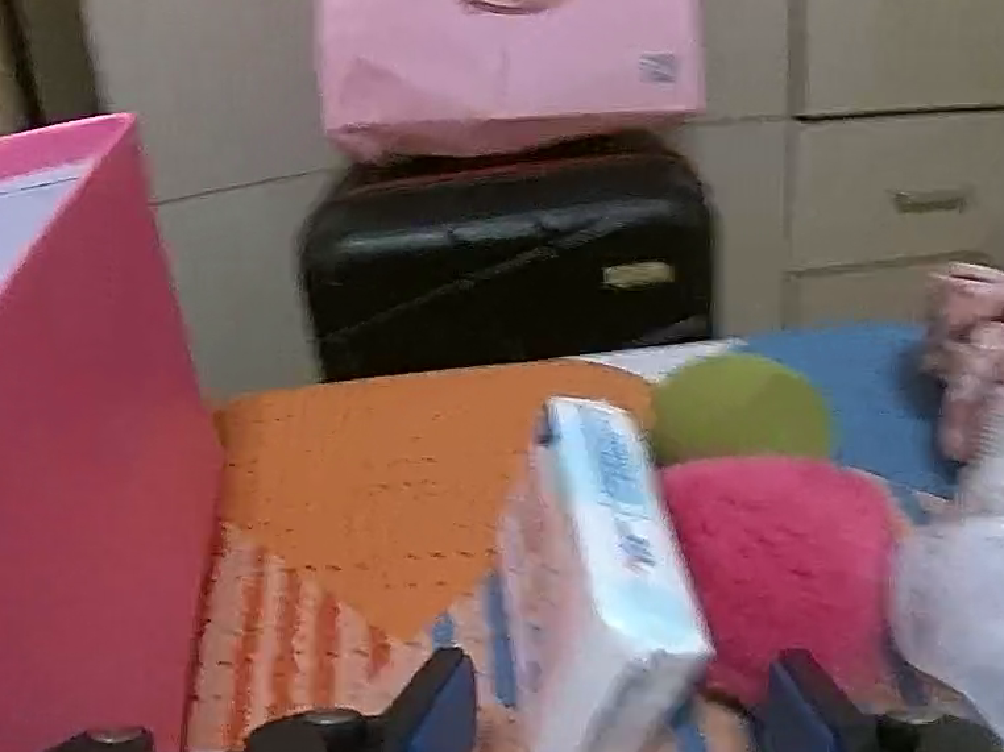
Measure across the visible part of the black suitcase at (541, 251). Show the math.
Real size ≈ 34.0 cm
Edge pixels: (301, 280), (711, 231)
Size in pixels = √((711 − 301)² + (280 − 231)²) = 413 px
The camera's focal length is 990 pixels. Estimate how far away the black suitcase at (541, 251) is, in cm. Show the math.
Distance from the camera = focal length × real size ÷ size in pixels = 990 × 34.0 ÷ 413 = 81.5 cm
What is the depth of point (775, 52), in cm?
94.5
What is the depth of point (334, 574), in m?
0.243
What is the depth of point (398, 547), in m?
0.251
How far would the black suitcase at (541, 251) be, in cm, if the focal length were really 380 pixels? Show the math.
Distance from the camera = focal length × real size ÷ size in pixels = 380 × 34.0 ÷ 413 = 31.3 cm
